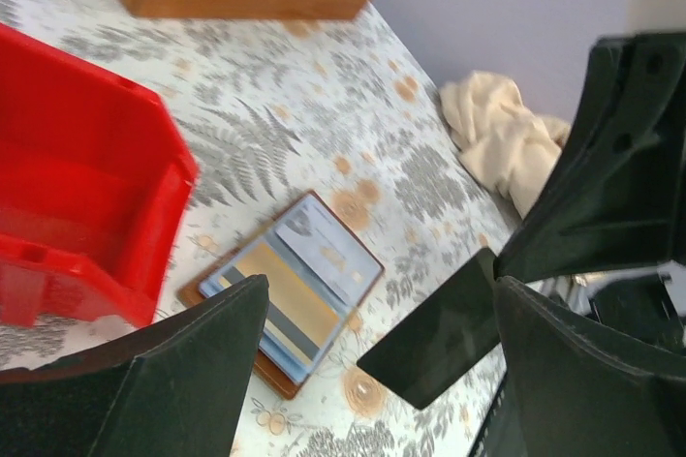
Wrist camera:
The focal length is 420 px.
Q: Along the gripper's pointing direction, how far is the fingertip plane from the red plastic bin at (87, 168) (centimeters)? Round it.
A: 12 centimeters.
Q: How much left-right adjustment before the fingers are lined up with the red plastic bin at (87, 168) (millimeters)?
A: Left 191 millimeters.
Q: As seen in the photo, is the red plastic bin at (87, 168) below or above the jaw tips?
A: Above.
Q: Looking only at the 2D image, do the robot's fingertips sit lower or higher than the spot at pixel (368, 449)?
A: Higher.
